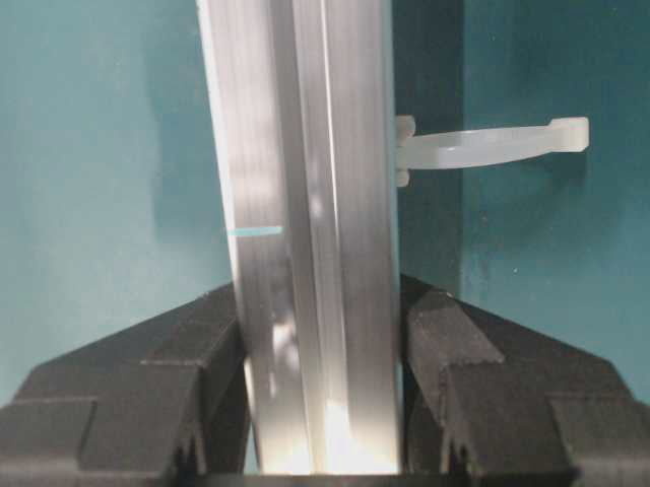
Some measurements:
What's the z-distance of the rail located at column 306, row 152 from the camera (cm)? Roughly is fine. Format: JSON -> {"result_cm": 11}
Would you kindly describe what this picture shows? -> The picture shows a long, shiny silver object with a lengthwise groove, positioned between dark gripper fingers against a teal surface, with a curved whitish piece extending to its right.
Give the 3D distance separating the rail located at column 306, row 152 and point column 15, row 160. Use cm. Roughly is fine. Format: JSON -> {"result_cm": 10}
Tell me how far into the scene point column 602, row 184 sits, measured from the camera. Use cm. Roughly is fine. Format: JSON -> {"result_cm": 17}
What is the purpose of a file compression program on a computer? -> It reduces the size of files so that they occupy less storage space and can be transferred more quickly.
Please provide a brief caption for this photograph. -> Metallic bar between dark gripper fingers
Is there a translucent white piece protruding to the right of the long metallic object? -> Yes, there is.
